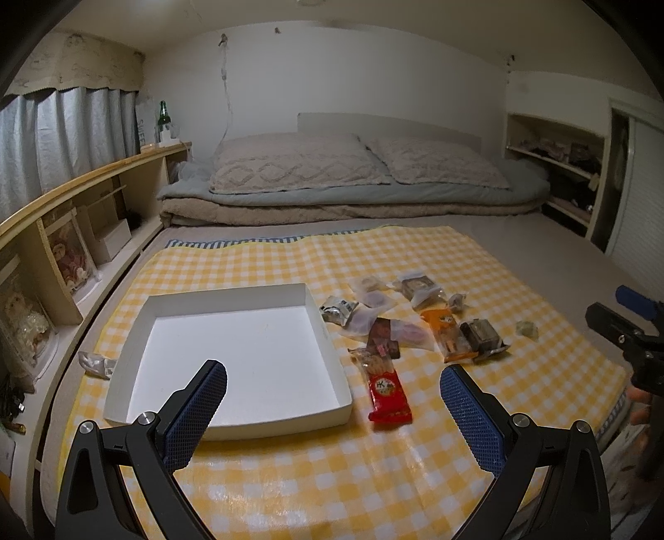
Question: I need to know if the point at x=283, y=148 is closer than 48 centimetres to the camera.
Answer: no

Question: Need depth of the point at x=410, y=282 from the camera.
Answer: That's 51.3 centimetres.

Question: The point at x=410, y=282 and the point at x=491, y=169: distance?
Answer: roughly 109.4 centimetres

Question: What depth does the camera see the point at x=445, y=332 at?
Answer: The point at x=445, y=332 sits about 39.9 centimetres away.

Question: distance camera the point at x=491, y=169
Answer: About 107.8 centimetres from the camera.

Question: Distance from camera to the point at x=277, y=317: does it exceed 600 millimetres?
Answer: no

